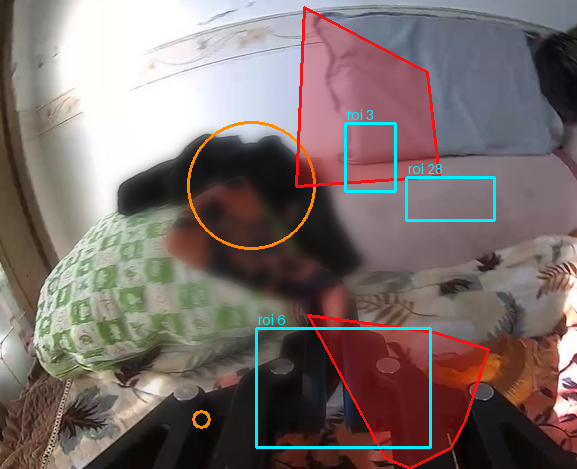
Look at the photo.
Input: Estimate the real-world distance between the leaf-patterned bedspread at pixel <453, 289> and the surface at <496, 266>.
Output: 4.3 inches
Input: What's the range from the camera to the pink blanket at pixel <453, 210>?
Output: 20.4 inches
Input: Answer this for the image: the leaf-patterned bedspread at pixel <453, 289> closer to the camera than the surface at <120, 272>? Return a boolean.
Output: False
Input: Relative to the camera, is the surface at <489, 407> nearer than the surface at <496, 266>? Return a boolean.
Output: True
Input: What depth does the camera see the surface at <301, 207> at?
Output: 21.9 inches
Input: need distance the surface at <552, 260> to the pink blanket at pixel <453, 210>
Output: 10.2 inches
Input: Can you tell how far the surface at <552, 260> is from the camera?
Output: 17.8 inches
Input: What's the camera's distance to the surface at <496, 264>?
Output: 19.1 inches
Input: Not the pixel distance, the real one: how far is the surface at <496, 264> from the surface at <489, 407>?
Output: 21.6 inches
